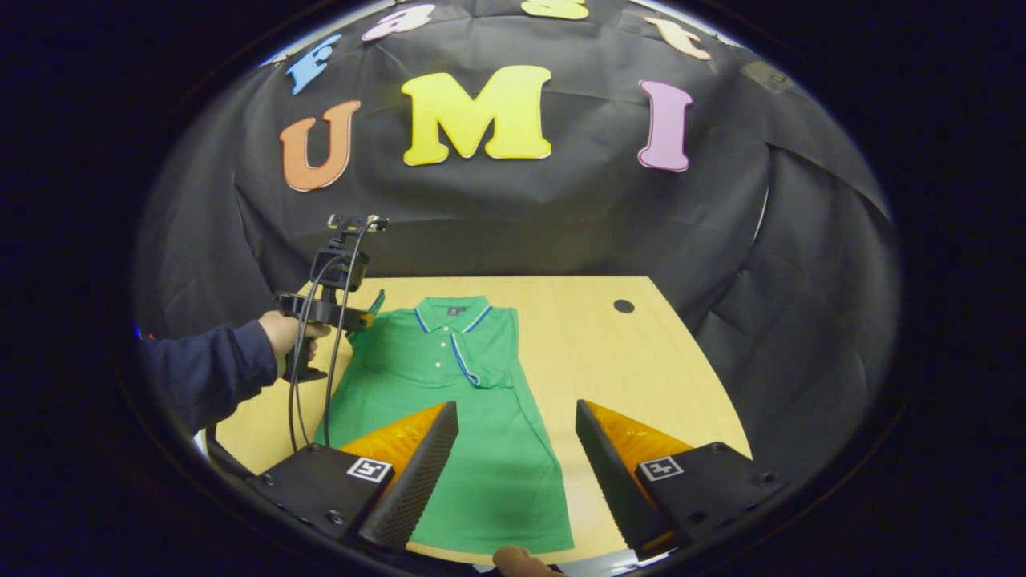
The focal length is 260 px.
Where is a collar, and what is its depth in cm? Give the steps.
Location: (429, 313)
Opposite edges: (417, 315), (487, 313)
Span in the image = sqrt((487 - 417)^2 + (315 - 313)^2) = 70 px
Real span ≈ 16.2 cm
Distance from the camera = focal length * real span / span in the image = 260 * 16.2 / 70 = 60.2 cm
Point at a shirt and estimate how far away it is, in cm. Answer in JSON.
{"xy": [436, 349], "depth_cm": 47.9}
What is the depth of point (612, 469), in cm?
7.4
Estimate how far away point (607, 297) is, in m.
0.636
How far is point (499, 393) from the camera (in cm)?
39.2
